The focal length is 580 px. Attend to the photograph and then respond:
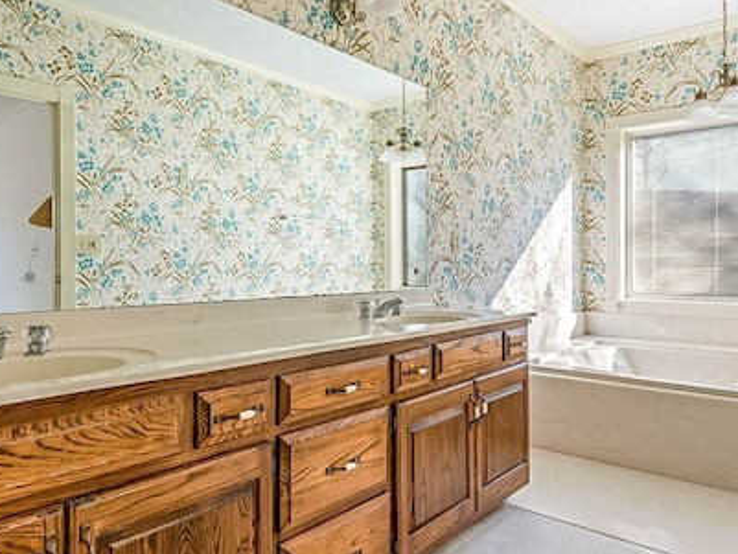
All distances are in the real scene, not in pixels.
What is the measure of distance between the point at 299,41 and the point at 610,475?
2.34 m

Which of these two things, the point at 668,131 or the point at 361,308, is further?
the point at 668,131

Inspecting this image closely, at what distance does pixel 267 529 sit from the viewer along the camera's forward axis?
1.31m

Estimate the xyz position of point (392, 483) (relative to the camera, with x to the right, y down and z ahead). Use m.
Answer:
(0.07, 0.60, 1.68)

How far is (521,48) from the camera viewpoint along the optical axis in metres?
3.37

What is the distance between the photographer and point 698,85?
361 cm

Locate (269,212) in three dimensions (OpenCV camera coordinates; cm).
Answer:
(-34, -22, 198)

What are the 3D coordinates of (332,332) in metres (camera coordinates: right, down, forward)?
(-0.11, 0.16, 1.71)

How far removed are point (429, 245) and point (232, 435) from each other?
5.27ft

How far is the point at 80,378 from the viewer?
100cm

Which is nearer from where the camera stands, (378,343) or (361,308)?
(378,343)

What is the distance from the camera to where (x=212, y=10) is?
5.88ft

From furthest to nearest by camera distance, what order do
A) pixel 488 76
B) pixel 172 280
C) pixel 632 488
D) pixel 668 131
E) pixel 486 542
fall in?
1. pixel 668 131
2. pixel 488 76
3. pixel 632 488
4. pixel 486 542
5. pixel 172 280

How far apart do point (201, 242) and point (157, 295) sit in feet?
0.74

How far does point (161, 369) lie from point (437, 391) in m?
0.99

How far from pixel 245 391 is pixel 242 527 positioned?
299 mm

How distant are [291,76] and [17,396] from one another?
4.90 ft

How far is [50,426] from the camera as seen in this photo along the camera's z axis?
95 centimetres

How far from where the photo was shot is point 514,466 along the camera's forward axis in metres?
2.28

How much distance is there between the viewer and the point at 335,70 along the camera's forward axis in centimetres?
222

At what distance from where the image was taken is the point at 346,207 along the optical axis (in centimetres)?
226

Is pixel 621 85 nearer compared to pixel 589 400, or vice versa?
pixel 589 400

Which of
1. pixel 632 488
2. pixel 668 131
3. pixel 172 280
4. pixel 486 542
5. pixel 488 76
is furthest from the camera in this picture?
pixel 668 131
